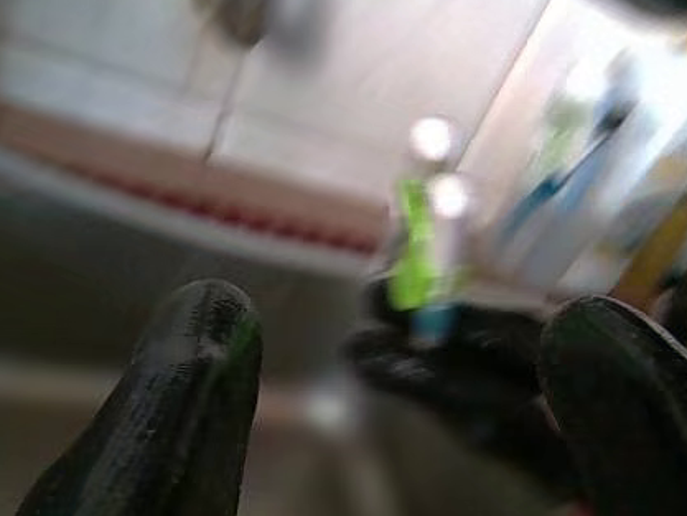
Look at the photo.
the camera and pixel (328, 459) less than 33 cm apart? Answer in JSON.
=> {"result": false}
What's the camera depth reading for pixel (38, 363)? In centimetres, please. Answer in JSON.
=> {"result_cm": 42.7}
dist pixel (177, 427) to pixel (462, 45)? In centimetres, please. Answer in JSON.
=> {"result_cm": 45.9}
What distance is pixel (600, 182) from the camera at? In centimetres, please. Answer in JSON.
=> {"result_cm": 50.8}
